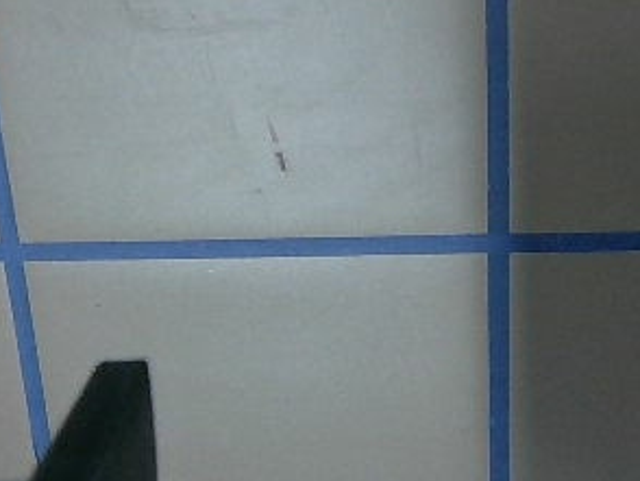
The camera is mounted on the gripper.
distance from camera to pixel (66, 79):
47.6 centimetres.
depth at pixel (118, 136):
48.4 centimetres.
viewer distance to pixel (220, 331):
52.1 centimetres.
sensor-to-pixel (349, 51) distance:
45.5 centimetres.
depth to pixel (527, 159):
46.6 centimetres.
pixel (136, 231) distance to camera:
50.4 centimetres.
